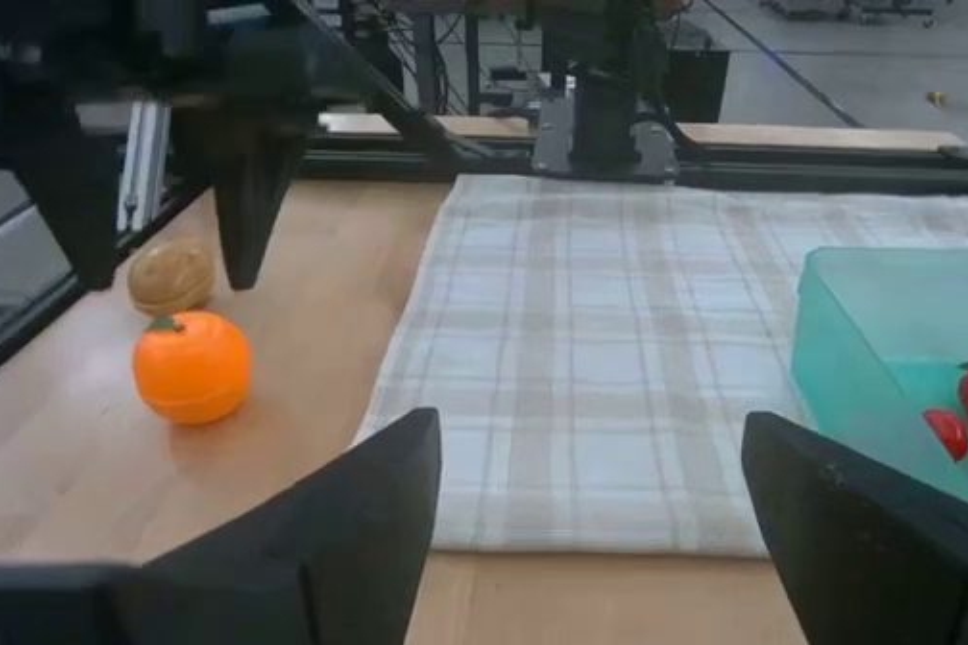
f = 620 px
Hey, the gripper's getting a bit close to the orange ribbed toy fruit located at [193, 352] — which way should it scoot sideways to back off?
Right.

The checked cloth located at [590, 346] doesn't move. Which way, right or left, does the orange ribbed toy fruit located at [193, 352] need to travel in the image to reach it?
Right.

